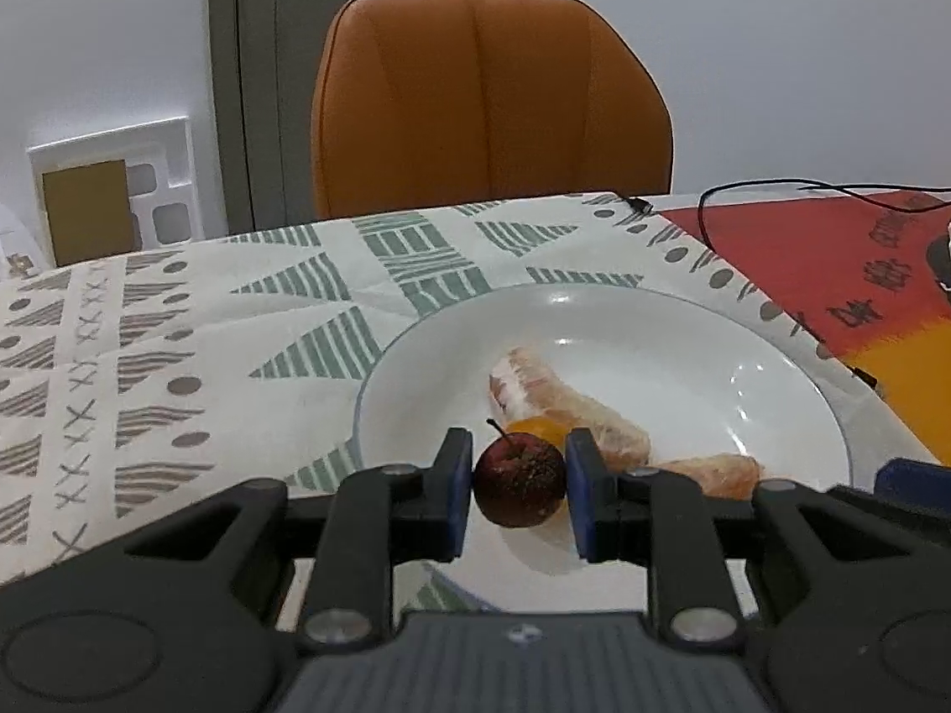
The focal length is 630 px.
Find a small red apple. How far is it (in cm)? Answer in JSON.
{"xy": [520, 470], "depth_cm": 13.3}
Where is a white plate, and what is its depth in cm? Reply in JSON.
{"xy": [693, 376], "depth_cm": 30.4}
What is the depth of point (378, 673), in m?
0.05
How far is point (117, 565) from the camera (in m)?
0.06
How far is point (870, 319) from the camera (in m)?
0.41
